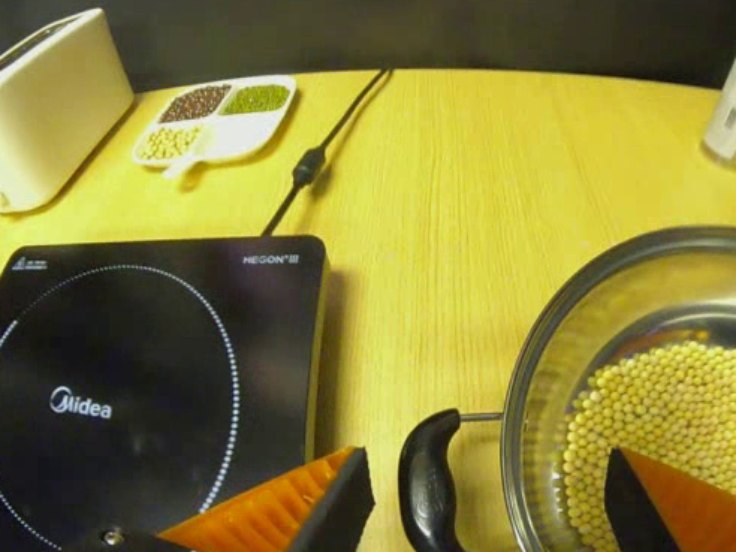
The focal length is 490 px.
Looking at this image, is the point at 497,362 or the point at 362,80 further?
the point at 362,80

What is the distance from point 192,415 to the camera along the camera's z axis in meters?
0.213

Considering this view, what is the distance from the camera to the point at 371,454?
0.235 metres

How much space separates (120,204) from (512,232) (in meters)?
0.349

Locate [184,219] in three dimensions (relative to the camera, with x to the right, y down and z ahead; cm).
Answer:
(-15.4, -5.1, 37.5)

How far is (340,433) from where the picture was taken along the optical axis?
0.245m

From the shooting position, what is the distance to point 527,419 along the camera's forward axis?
0.176 metres

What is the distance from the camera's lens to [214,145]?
1.364 ft

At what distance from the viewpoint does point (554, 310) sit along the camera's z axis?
7.64 inches

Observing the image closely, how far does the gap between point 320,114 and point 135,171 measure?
0.199 metres

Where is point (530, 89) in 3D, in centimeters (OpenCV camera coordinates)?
(15.9, -22.2, 44.0)

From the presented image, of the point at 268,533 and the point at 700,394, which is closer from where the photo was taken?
the point at 268,533

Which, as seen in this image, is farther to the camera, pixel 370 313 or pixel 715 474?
pixel 370 313

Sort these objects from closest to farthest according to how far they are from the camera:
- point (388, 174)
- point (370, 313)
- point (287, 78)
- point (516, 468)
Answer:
point (516, 468)
point (370, 313)
point (388, 174)
point (287, 78)

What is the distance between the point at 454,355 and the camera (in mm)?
265

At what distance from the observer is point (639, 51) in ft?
1.332

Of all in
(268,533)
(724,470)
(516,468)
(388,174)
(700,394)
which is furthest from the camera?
(388,174)

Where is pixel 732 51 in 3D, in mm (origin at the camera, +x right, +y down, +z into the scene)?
(391, -296, 365)

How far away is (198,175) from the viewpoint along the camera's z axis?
1.345 feet

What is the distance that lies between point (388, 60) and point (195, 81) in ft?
0.820

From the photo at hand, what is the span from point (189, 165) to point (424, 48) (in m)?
0.281

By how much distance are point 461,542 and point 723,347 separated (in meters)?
0.192

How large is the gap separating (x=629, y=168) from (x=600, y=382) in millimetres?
229
